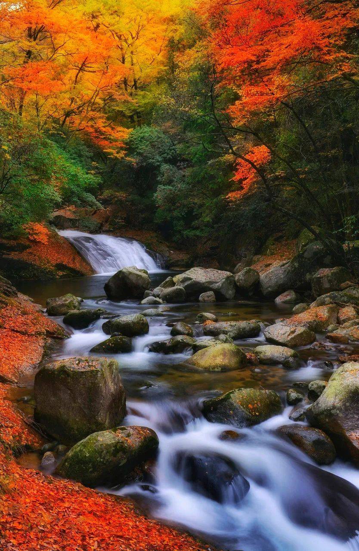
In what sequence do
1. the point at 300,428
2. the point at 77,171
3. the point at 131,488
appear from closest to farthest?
the point at 131,488, the point at 300,428, the point at 77,171

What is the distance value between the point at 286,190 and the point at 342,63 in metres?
5.82

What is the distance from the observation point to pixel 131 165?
2514 cm

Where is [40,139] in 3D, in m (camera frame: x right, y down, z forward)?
(-4.74, -4.65, 12.62)

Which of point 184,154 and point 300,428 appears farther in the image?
point 184,154

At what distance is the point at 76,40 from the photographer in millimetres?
19000

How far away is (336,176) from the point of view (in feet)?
37.7

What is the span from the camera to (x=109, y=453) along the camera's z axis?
3812mm

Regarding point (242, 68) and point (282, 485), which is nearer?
point (282, 485)

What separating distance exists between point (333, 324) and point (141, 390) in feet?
17.8

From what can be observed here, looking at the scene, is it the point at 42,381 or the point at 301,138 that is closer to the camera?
the point at 42,381

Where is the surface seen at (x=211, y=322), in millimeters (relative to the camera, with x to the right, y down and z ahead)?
(859, 1251, 9906)

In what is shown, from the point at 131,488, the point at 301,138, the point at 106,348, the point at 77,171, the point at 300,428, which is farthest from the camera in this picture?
the point at 77,171

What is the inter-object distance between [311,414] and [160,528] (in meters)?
2.50

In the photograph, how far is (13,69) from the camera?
16.7 m

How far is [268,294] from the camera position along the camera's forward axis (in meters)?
13.5

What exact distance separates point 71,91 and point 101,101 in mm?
2045

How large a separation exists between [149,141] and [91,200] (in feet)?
20.1

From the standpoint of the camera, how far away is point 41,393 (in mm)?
4629

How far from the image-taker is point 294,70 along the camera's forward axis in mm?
11383

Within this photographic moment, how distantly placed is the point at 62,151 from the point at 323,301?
1557 centimetres

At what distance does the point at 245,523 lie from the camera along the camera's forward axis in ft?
12.4

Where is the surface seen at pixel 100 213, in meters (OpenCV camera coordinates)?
(-5.61, -4.41, 26.42)
